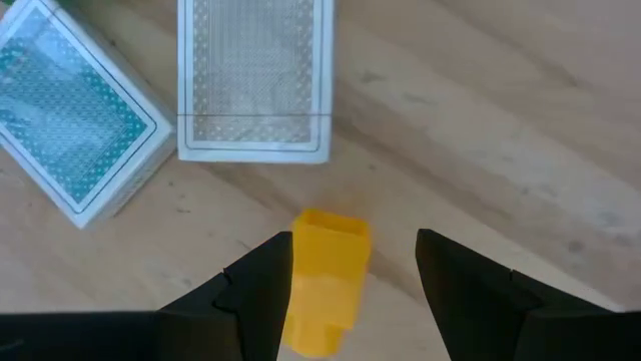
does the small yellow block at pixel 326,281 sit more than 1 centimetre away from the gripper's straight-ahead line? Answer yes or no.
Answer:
Yes.
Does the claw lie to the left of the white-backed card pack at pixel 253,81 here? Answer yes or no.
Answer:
No.
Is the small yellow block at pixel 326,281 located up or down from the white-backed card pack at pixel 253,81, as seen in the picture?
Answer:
down
